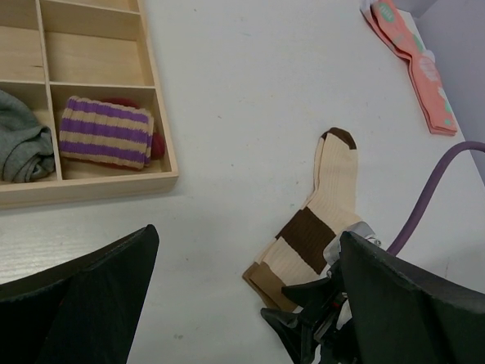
Depth-wise, along the approach, the wooden tray at (66, 48) lies in front of the fingers by 30.7cm.
With respect to the fingers, the wooden tray at (66, 48) is located on the left.
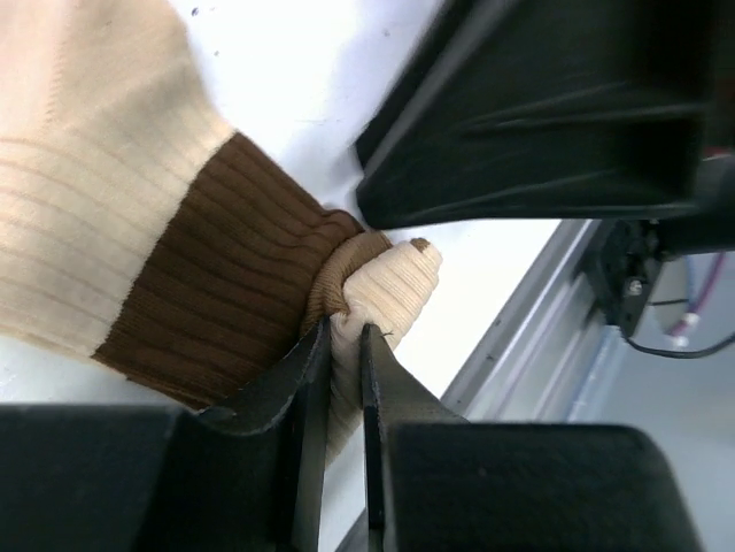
With respect to the fingers, the brown cuff at (215, 304) is located on the left.
